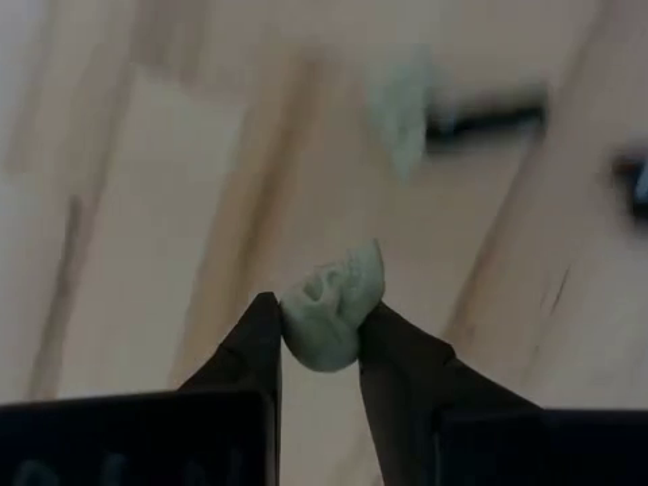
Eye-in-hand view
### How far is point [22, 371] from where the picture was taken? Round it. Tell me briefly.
Around 17 cm.

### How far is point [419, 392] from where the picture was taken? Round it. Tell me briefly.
Around 7 cm.

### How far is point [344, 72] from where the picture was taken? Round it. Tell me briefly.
Around 14 cm.

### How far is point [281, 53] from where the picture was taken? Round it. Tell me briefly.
Around 14 cm.

